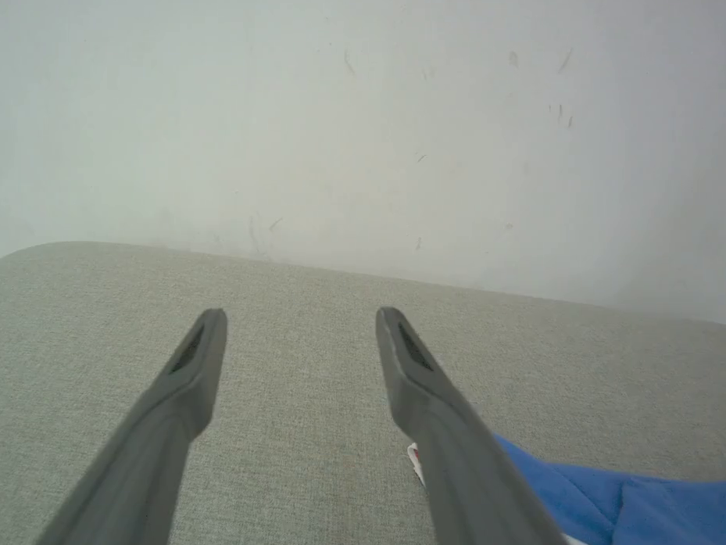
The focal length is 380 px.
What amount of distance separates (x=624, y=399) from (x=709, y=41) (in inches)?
18.53

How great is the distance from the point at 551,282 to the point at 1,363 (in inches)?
28.15

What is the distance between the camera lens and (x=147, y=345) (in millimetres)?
298

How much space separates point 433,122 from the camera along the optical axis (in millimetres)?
535

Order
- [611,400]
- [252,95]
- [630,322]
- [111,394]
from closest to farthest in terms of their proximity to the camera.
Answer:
1. [111,394]
2. [611,400]
3. [630,322]
4. [252,95]

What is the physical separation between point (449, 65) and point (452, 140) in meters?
0.096

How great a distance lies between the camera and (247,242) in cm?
62.7

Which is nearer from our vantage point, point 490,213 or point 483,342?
point 483,342

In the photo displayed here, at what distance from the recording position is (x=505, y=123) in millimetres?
538

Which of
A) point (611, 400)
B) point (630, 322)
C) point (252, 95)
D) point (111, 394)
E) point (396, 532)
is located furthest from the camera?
point (252, 95)

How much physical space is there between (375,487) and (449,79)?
0.477 metres

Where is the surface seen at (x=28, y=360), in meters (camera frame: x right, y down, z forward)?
(-0.257, 0.068, 0.266)

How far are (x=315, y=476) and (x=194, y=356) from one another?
18.5 cm

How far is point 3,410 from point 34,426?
1.17 inches

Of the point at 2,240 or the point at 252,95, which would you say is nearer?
the point at 252,95

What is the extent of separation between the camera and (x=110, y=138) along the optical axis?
531 mm

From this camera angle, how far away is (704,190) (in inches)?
23.38

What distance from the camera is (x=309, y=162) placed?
559mm

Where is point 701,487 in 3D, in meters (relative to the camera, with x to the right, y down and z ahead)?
(0.215, 0.137, 0.262)

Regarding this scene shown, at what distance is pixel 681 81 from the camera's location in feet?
1.694

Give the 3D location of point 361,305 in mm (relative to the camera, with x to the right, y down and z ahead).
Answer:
(-3, 34, 402)

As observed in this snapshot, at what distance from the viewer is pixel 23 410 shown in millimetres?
229

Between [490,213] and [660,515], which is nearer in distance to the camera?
[660,515]
